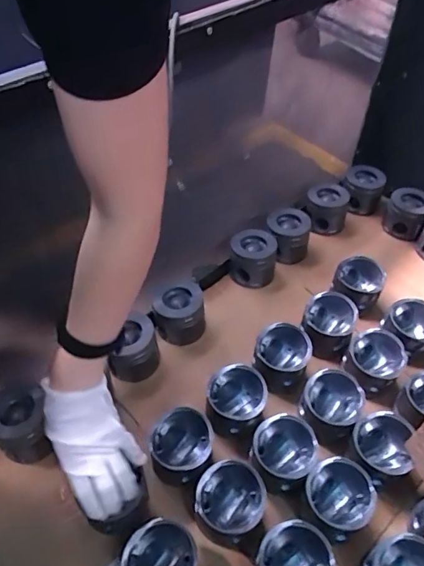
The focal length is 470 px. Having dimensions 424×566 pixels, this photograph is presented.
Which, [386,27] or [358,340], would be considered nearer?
[358,340]

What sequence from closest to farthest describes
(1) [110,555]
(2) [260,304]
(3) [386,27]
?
(1) [110,555]
(2) [260,304]
(3) [386,27]

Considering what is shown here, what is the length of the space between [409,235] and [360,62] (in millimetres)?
1012

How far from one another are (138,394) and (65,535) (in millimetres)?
221

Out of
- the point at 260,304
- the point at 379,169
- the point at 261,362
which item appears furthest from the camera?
the point at 379,169

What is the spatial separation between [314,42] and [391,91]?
3.580ft

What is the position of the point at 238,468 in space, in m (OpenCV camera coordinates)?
(0.036, 0.247, 0.634)

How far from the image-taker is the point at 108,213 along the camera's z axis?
1.272 feet

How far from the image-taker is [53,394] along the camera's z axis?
1.733 ft

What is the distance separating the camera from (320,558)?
0.556 metres

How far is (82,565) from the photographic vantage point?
59.4 cm

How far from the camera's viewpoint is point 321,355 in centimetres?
76.5

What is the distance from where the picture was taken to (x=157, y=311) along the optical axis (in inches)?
30.32

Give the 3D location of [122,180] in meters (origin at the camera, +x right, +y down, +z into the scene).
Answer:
(-0.069, -0.080, 0.369)

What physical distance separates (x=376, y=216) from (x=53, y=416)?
0.754 m

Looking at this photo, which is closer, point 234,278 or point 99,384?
point 99,384

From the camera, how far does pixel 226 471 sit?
25.64 inches

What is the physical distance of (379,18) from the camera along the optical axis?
1.530 meters

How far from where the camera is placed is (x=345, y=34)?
1657 mm

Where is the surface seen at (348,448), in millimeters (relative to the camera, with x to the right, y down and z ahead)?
(188, 228, 653)

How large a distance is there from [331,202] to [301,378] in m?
0.391

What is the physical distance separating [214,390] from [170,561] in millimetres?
218

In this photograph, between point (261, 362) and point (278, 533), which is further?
point (261, 362)
